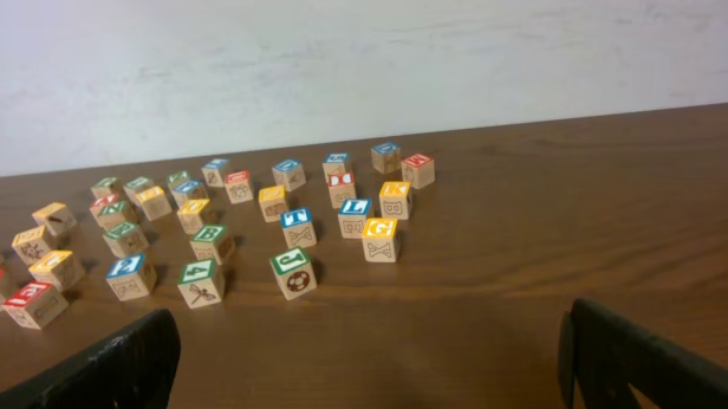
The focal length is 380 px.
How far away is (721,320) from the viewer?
26.0 centimetres

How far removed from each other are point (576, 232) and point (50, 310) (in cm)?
49.6

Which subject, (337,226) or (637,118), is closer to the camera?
(337,226)

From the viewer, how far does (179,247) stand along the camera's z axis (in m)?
0.431

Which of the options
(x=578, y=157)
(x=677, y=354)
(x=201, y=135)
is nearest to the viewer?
(x=677, y=354)

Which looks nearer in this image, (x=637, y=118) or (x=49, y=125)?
(x=637, y=118)

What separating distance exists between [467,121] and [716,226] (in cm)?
33.3

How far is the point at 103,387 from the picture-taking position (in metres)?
0.067

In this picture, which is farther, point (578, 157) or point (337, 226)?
point (578, 157)

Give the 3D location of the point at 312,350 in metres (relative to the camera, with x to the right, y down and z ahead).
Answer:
(-0.039, 0.110, 0.290)

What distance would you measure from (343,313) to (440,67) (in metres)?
0.395

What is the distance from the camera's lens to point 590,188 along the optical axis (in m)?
0.413

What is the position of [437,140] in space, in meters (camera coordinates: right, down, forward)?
(0.111, -0.097, 0.574)

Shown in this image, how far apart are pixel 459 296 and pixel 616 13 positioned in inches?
17.99

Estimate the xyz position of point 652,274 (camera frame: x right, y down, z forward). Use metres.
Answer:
(0.230, 0.056, 0.302)

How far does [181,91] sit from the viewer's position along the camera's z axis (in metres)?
0.602

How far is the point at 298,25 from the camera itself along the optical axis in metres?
0.536

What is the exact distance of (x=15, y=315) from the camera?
1.123 ft

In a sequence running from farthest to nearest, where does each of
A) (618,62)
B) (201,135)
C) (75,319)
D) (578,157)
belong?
(201,135), (618,62), (578,157), (75,319)

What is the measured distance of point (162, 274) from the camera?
0.393 meters

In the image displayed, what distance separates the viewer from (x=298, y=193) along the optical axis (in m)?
0.496

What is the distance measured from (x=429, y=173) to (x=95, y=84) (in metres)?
0.551

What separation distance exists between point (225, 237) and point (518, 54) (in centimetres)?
45.8
